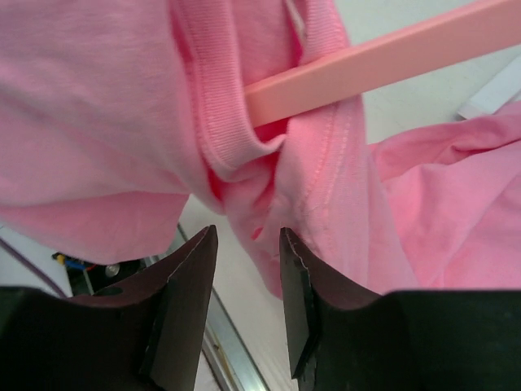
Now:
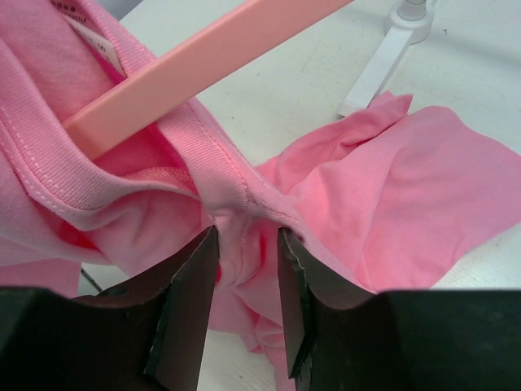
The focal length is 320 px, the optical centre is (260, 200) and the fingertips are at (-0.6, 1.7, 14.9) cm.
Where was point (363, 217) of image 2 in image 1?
[457, 232]
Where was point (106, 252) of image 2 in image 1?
[226, 203]
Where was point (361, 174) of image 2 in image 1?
[467, 186]
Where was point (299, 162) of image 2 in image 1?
[398, 156]
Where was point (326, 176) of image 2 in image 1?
[425, 178]
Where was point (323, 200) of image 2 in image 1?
[415, 202]
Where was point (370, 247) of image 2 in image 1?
[453, 264]
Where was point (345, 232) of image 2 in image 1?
[432, 242]
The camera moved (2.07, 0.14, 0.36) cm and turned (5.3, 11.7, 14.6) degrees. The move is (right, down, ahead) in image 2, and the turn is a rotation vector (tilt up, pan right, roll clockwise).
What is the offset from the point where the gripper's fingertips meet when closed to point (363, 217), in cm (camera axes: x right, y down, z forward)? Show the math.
Match in image 1: (457, 232)
Lens distortion: small, but there's too little parallax to triangulate reliably
Estimated depth ≈ 29.7 cm
Right of the camera = (x − centre x) × depth ÷ focal length = (363 − 260) × 29.7 ÷ 320 = 9.6 cm
Down from the camera = (y − centre y) × depth ÷ focal length = (217 − 200) × 29.7 ÷ 320 = 1.6 cm
Offset = (right, down, depth) − fingertips = (9.6, 1.6, 29.7) − (-0.6, 1.7, 14.9) = (10.2, -0.1, 14.8) cm
Between the fingers? no
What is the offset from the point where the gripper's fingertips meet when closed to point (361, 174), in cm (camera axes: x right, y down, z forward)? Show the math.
Match in image 1: (467, 186)
Lens distortion: small, but there's too little parallax to triangulate reliably
Estimated depth ≈ 30.9 cm
Right of the camera = (x − centre x) × depth ÷ focal length = (361 − 260) × 30.9 ÷ 320 = 9.8 cm
Down from the camera = (y − centre y) × depth ÷ focal length = (174 − 200) × 30.9 ÷ 320 = -2.5 cm
Offset = (right, down, depth) − fingertips = (9.8, -2.5, 30.9) − (-0.6, 1.7, 14.9) = (10.4, -4.2, 16.0) cm
Between the fingers? no
